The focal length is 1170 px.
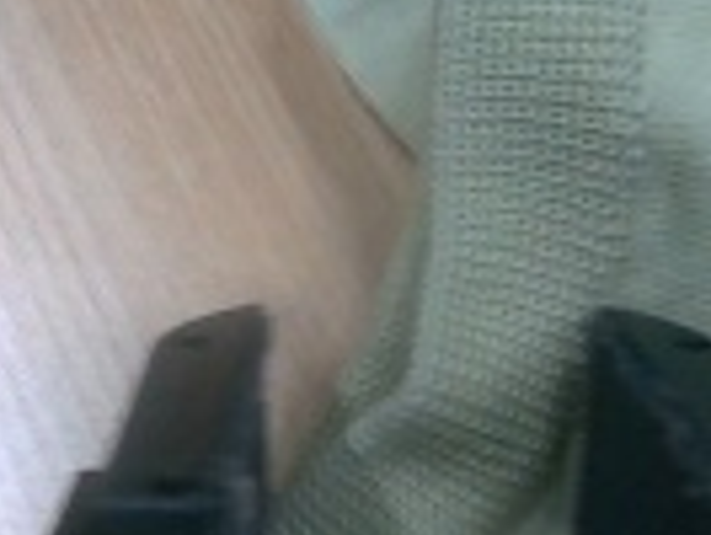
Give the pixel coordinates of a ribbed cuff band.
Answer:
(537, 141)

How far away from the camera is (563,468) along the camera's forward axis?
90mm

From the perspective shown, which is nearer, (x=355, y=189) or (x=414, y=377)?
(x=414, y=377)

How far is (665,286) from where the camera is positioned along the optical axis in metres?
0.09

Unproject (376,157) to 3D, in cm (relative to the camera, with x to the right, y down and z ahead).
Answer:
(0.2, -1.1, 12.3)

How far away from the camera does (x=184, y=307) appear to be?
0.387ft

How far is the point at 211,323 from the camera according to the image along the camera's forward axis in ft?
0.37

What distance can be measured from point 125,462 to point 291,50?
0.207 ft

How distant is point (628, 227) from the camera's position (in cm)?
8.7

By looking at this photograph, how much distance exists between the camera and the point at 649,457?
7.6 centimetres

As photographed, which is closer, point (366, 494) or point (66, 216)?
point (366, 494)

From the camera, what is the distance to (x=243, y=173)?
0.402ft

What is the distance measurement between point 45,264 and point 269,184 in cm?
2.5

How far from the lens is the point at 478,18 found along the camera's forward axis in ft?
0.28

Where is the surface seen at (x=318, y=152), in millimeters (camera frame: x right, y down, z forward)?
(-4, -12, 123)

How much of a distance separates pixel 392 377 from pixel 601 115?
25 millimetres
